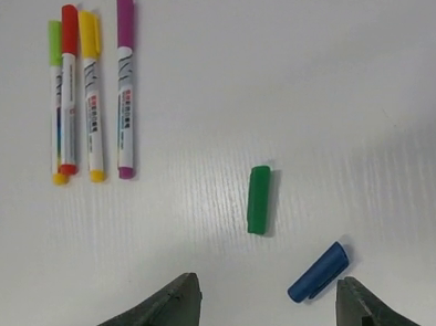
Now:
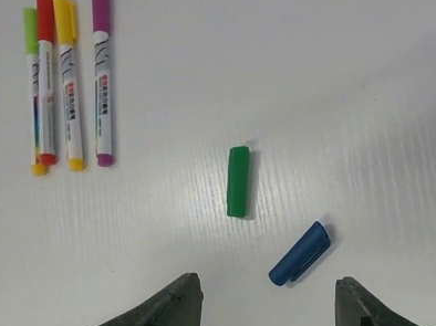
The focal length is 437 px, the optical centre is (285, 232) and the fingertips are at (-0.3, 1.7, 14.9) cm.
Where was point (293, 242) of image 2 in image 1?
[312, 261]
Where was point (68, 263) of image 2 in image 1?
[85, 272]
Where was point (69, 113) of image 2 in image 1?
[91, 125]
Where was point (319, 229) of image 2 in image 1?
[338, 249]
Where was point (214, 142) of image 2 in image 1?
[234, 158]
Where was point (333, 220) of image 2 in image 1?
[352, 240]
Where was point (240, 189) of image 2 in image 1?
[261, 208]
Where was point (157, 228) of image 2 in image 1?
[176, 241]
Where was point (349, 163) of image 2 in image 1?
[368, 185]
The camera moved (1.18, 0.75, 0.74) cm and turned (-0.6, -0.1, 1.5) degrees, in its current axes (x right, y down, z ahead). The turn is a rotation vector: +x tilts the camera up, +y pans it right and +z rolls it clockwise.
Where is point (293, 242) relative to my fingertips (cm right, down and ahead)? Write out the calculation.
Match in image 1: (312, 261)
Lens distortion: small
With the camera's turn undone = (312, 261) rotated by (0.6, 0.1, -1.5) degrees = (313, 256)
Shift in x = 313 − 293 = 20 px
Pixels from centre = 313 − 285 = 28 px
Depth = (focal length × move right − pixels from centre × move ahead) / shift = (437 × 1.18 − 28 × 0.74) / 20 = (515.66 − 20.72) / 20 = 494.94 / 20 = 24.7 cm
Right of the camera = (x − centre x) × depth / focal length = (293 − 285) × 24.7 / 437 = 0.5 cm
Down from the camera = (y − centre y) × depth / focal length = (242 − 232) × 24.7 / 437 = 0.6 cm
From the fingertips = (right, down, depth) − fingertips = (0.5, 0.6, 24.7) − (-0.3, 1.7, 14.9) = (0.8, -1.1, 9.8) cm
Between the fingers? no
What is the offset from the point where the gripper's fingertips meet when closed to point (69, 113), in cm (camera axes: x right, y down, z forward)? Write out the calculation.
Match in image 1: (91, 125)
Lens distortion: small
With the camera's turn undone = (91, 125) rotated by (0.6, 0.1, -1.5) degrees = (89, 125)
Shift in x = 89 − 69 = 20 px
Pixels from centre = 89 − 285 = -196 px
Depth = (focal length × move right − pixels from centre × move ahead) / shift = (437 × 1.18 − (-196) × 0.74) / 20 = (515.66 − (-145.04)) / 20 = 660.7 / 20 = 33.0 cm
Right of the camera ≈ -16.5 cm
Down from the camera ≈ -9.1 cm
From the fingertips = (right, down, depth) − fingertips = (-16.5, -9.1, 33.0) − (-0.3, 1.7, 14.9) = (-16.2, -10.8, 18.1) cm
Between the fingers? no
